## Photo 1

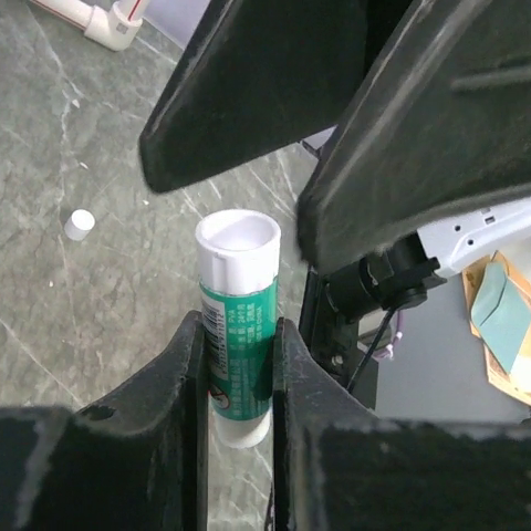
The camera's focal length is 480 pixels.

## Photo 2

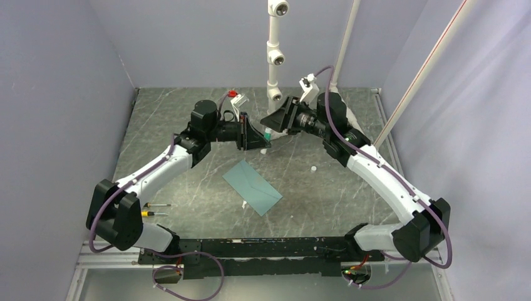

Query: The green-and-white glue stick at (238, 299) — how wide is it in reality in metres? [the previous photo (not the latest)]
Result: 0.017 m, roughly.
